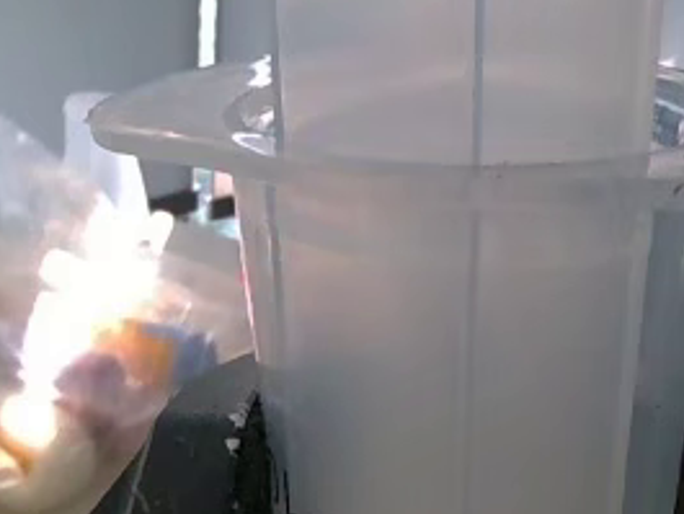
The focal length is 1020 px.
Of the spot at 153,318 and the spot at 169,461, the one nearer the lens is the spot at 169,461.
The distance from the camera to the spot at 282,161 is 7.2 cm.
The distance from the camera to the spot at 318,3 is 7.2 cm.
The estimated distance from the spot at 556,58 to the spot at 153,318 is 48.9 cm.
The image puts the spot at 556,58 at a depth of 6.9 cm.
